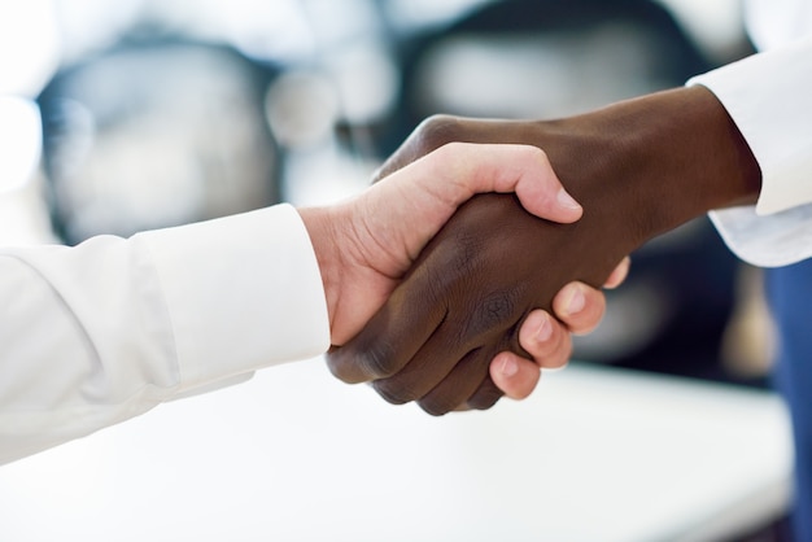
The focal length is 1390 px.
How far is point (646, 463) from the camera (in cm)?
87.2
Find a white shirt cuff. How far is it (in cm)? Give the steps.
Position in the image: (240, 293)
Edge pixels: (145, 232), (323, 352)
Size in pixels = sqrt((323 - 145)**2 + (352 - 232)**2) = 215 px
Real size ~ 9.5 cm
Depth = focal length * real size / size in pixels = 1390 * 9.5 / 215 = 61.4 cm
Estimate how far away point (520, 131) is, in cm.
67.9
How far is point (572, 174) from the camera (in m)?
0.668
